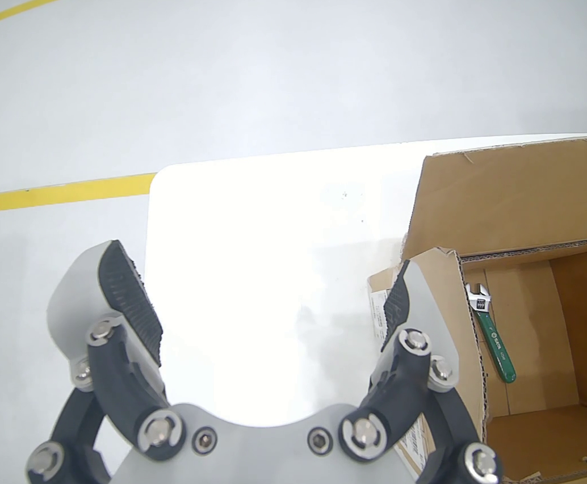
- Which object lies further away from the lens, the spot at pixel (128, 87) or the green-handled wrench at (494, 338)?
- Looking at the spot at pixel (128, 87) and the green-handled wrench at (494, 338), the one further back is the spot at pixel (128, 87).
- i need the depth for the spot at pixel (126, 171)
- The distance between the lens and the spot at pixel (126, 171) is 121.9 cm.
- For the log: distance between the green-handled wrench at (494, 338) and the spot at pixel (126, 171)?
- The real-world distance between the green-handled wrench at (494, 338) and the spot at pixel (126, 171) is approximately 144.3 cm.
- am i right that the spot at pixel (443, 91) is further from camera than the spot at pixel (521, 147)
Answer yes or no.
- yes
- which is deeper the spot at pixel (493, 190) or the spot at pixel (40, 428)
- Depth comparison of the spot at pixel (493, 190) and the spot at pixel (40, 428): the farther is the spot at pixel (40, 428).
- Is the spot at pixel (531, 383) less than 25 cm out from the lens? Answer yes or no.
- no
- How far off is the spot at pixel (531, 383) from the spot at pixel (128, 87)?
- A string stretched from the spot at pixel (128, 87) to the spot at pixel (531, 383) would measure 182.9 cm.
